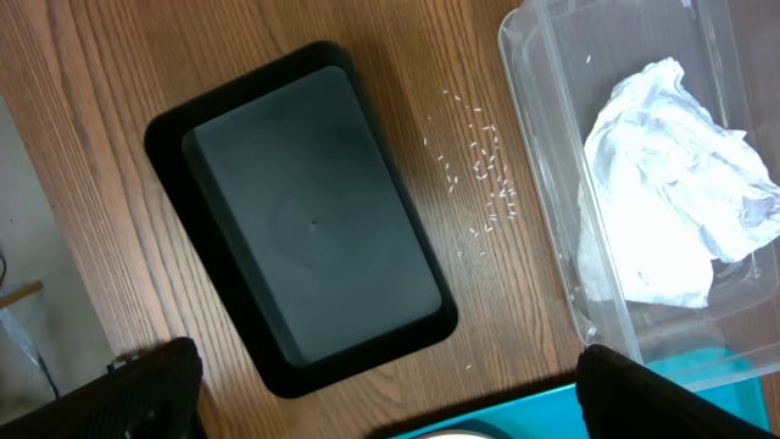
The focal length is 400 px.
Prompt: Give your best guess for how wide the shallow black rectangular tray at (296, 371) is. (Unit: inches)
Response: About 7.6 in, judging by the image.

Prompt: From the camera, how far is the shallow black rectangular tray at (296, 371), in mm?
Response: It's roughly 391 mm from the lens.

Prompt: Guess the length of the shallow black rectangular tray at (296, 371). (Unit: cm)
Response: It comes to about 28.8 cm.

